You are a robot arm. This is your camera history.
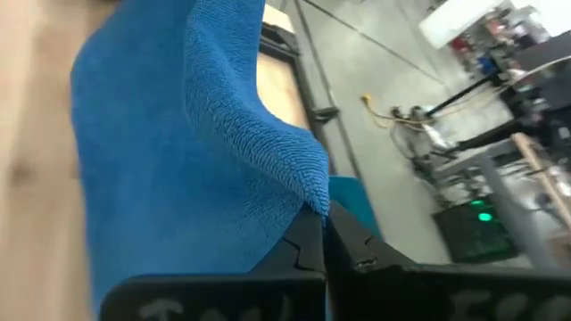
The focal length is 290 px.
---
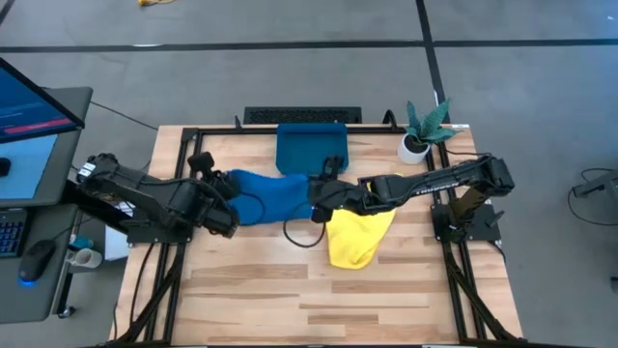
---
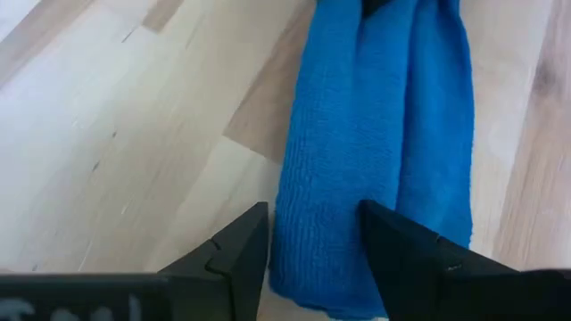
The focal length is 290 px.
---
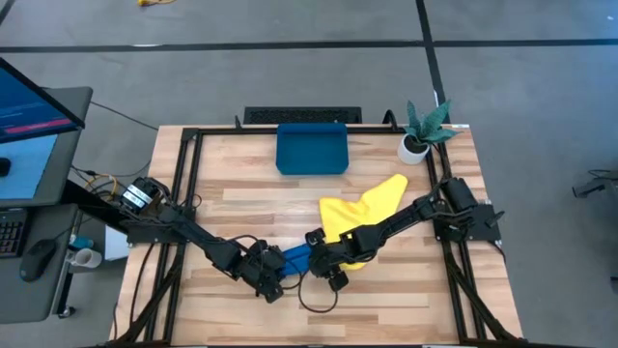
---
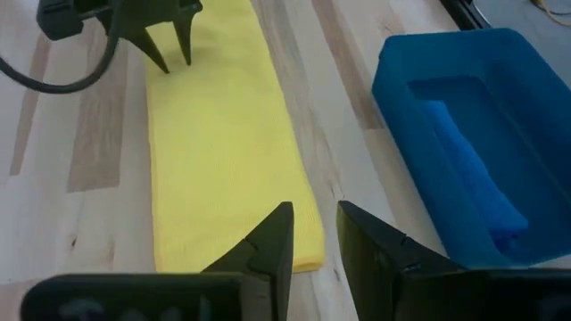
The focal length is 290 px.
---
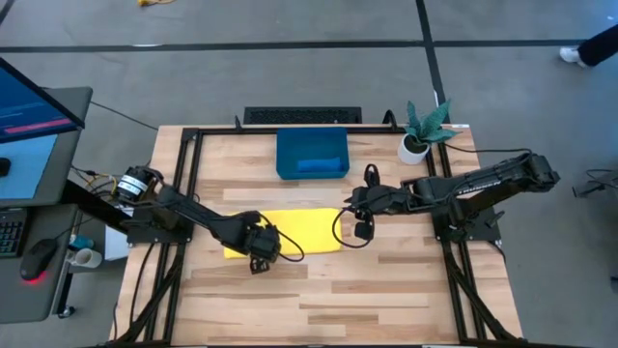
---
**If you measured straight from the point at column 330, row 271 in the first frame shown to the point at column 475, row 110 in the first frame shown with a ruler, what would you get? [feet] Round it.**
13

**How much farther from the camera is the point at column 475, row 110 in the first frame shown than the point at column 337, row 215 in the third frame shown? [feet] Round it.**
11

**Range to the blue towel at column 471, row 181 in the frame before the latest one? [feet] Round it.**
1

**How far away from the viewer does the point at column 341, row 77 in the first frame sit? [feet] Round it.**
9

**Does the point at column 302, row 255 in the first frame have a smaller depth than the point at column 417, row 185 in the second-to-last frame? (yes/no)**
yes

